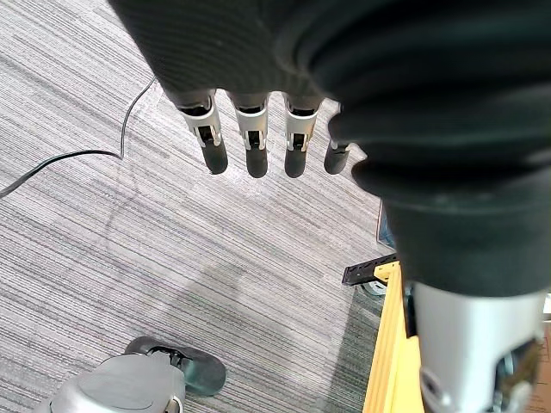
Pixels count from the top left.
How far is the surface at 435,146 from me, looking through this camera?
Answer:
roughly 47mm
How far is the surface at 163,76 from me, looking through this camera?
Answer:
roughly 73mm
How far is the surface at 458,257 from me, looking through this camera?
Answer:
roughly 52mm
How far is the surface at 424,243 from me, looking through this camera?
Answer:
roughly 57mm
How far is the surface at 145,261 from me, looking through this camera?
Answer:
roughly 516mm
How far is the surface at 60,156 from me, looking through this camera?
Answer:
roughly 524mm
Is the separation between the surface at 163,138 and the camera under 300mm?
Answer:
no
